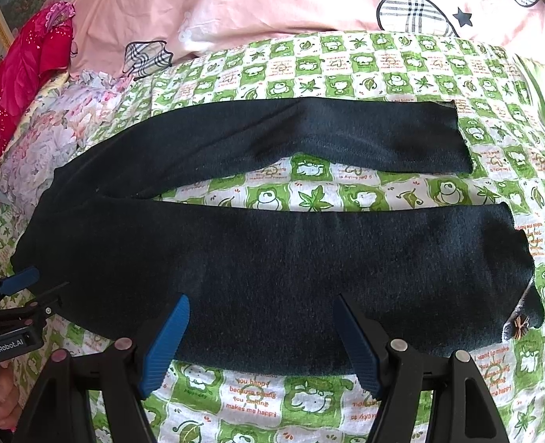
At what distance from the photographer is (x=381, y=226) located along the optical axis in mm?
163

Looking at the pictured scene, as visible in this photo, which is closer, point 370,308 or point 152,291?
point 370,308

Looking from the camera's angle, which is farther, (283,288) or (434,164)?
(434,164)

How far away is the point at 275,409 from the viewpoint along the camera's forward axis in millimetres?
118

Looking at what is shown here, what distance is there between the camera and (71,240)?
240 mm

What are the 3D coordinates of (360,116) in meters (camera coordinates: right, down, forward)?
(0.098, -0.117, 0.240)

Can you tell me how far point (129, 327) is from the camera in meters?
0.163

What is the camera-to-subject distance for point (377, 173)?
20.5cm

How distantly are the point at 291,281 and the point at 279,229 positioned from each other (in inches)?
1.69

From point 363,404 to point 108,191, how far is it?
14.04 inches

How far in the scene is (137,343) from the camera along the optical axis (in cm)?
6.8

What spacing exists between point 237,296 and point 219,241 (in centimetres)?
5.0

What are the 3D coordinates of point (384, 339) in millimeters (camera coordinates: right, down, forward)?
(42, 42, 75)

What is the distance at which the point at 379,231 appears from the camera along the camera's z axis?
0.161m

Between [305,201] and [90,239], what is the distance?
0.248m

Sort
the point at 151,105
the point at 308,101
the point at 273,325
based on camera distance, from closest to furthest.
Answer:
1. the point at 273,325
2. the point at 308,101
3. the point at 151,105

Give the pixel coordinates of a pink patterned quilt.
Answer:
[302, 0]

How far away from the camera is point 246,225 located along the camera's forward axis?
0.194 m
